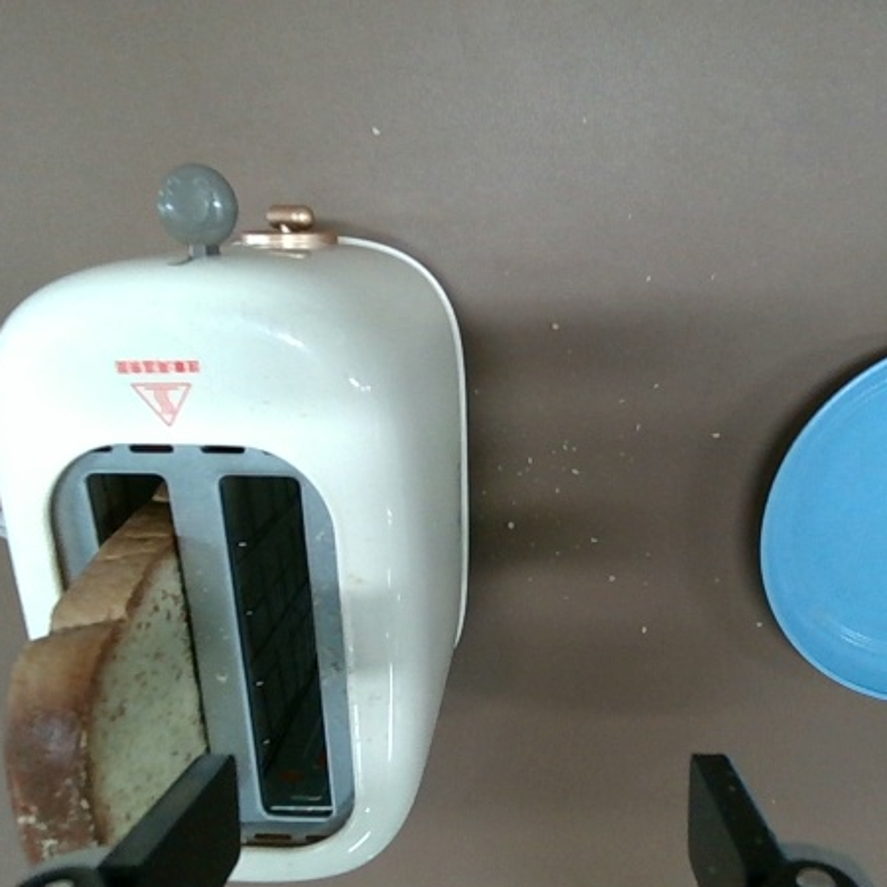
Q1. Relative to the gripper, how far over to the left or right is the toast slice at column 103, row 728?
A1. 9.6 centimetres left, more or less.

Q2. Give the distance from the end effector fingertips to the toaster at column 269, row 375.
A2. 12.1 centimetres away.

Q3. How far forward is the toast slice at column 103, row 728, measured from the fingertips along where the gripper points?
A3. About 3.0 centimetres along the axis.

